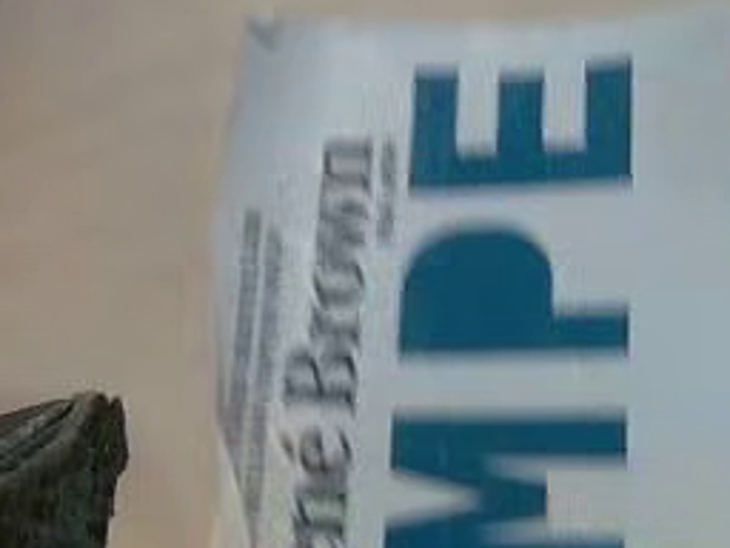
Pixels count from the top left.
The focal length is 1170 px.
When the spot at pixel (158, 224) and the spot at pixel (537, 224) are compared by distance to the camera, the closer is the spot at pixel (537, 224).
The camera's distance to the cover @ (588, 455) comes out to 18.1cm.
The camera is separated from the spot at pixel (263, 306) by 20.8cm.
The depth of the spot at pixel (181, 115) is 27.6cm.
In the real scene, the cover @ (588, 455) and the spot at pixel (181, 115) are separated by 14.0cm, point to point.
